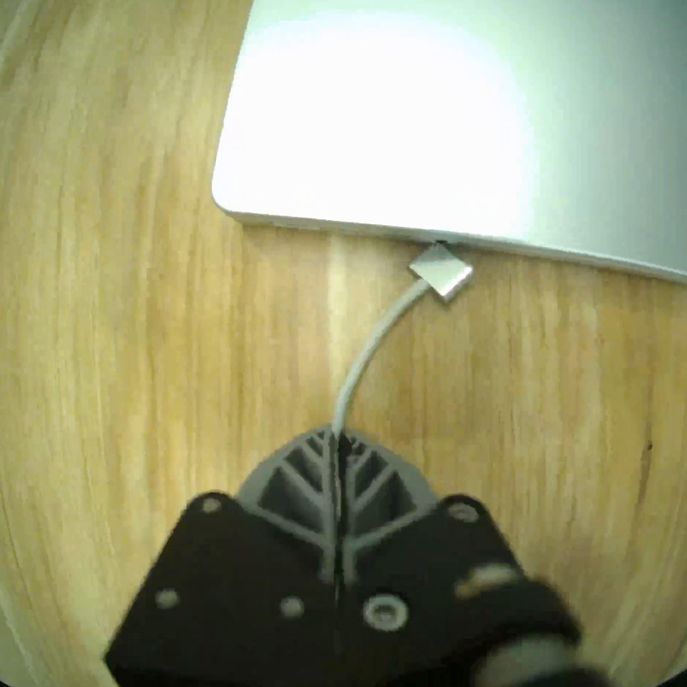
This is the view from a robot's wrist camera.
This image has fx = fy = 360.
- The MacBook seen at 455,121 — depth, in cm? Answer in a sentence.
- The MacBook seen at 455,121 lies at roughly 10.0 centimeters from the camera.
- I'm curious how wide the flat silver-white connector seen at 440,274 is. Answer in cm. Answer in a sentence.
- Measured across, the flat silver-white connector seen at 440,274 comes to 1.6 centimeters.
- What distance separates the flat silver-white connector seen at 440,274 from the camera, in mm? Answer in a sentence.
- Seen from the camera, the flat silver-white connector seen at 440,274 lies at a depth of 110 millimeters.
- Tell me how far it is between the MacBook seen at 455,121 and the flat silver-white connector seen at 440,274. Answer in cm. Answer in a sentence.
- Taking depth into account, the MacBook seen at 455,121 and the flat silver-white connector seen at 440,274 are 4.6 centimeters apart.
